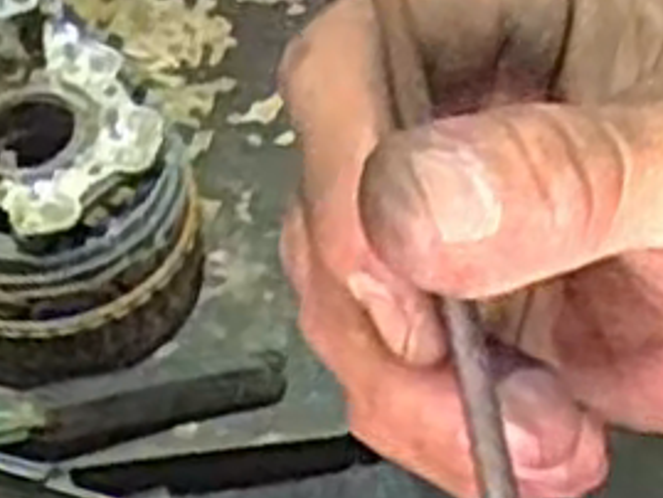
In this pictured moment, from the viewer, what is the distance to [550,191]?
22.0 centimetres

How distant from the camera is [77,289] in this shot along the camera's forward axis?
62.4 cm

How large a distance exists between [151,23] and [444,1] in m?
0.565

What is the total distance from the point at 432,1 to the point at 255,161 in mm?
503

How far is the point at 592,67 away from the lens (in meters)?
0.257

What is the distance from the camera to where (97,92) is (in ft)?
2.090

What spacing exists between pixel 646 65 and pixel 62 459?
0.433 meters

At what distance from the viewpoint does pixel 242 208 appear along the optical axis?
722 mm

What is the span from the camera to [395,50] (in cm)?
23.4

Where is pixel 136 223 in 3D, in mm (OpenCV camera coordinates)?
(-76, -10, 626)

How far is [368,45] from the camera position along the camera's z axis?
23.4 centimetres

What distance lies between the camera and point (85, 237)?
2.010ft

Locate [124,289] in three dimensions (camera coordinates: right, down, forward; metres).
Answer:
(-0.081, 0.016, 0.633)

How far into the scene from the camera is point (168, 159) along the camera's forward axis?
0.645m

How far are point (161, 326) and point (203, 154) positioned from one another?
0.113 meters

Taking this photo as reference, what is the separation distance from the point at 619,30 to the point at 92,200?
377 mm

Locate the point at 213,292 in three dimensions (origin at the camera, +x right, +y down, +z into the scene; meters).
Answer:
(-0.051, 0.019, 0.696)
